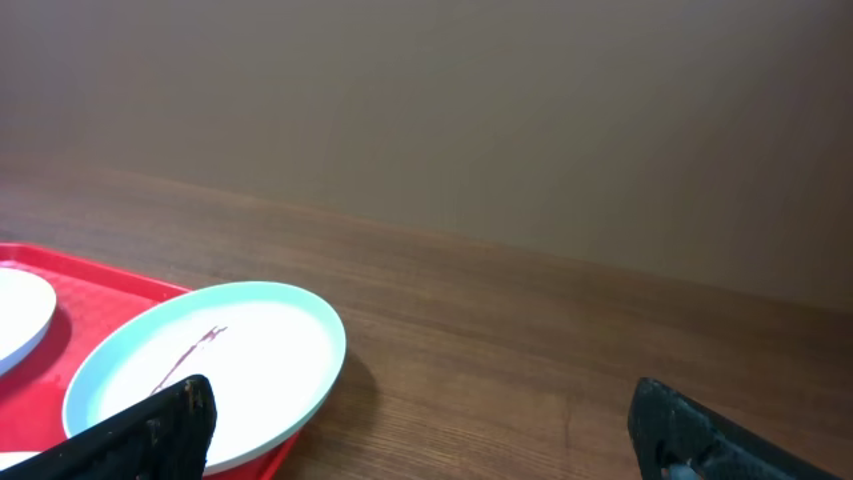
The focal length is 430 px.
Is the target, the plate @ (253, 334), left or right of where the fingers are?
Left
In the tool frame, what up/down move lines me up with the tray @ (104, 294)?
6 in down
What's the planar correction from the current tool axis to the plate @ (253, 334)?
6 in left, 6 in down
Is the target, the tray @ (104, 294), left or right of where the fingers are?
Left
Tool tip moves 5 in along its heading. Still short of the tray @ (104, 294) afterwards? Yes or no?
Yes
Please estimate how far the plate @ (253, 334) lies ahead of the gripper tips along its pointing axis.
Approx. 9 in
